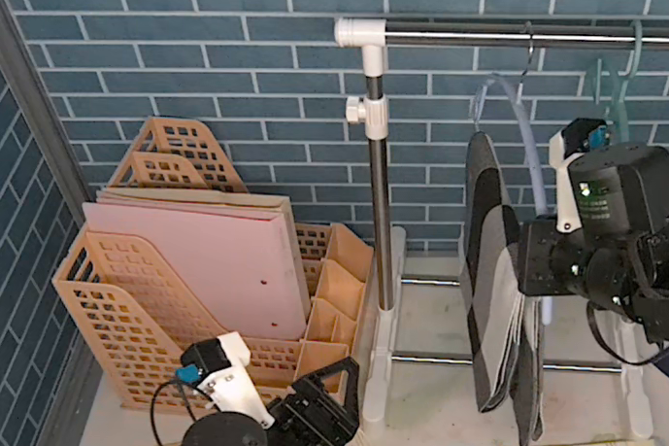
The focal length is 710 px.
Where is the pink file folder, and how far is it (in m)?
(242, 272), 0.923 m
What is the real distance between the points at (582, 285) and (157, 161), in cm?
67.2
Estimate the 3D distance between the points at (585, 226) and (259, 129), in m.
0.706
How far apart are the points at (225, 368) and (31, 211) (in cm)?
63.5
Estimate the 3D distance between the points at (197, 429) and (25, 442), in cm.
68.0
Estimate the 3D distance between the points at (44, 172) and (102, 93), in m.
0.159
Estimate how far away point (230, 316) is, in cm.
97.9
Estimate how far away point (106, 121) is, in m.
1.060
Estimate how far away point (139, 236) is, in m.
0.868
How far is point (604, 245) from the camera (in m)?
0.504
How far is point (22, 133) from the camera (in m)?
1.023
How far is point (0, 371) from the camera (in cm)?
96.1
